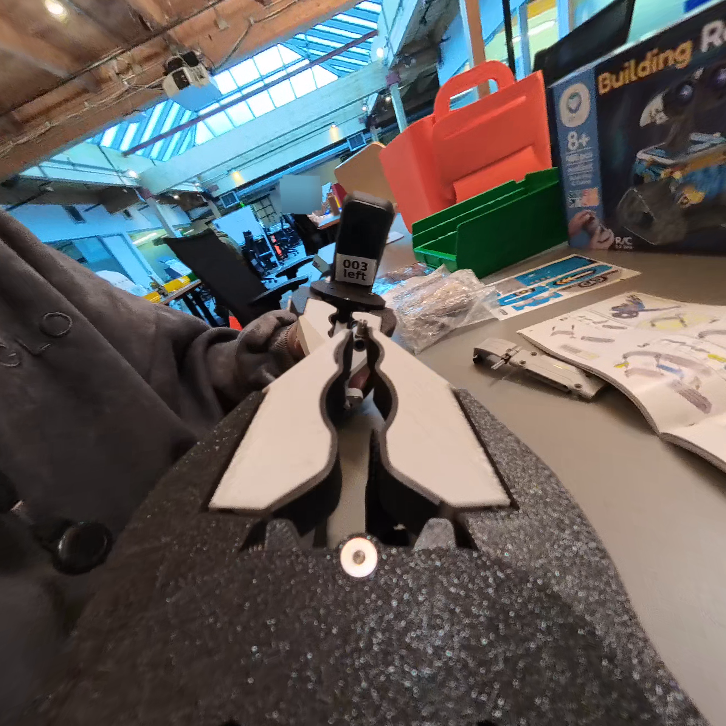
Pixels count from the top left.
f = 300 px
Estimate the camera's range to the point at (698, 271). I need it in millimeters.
329 mm
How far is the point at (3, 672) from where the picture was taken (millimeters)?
155 mm
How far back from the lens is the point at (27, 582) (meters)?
0.186 m
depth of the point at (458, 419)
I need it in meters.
0.084 m
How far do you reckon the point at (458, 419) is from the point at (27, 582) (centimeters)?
27.9 cm
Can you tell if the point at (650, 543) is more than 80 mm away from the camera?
Yes
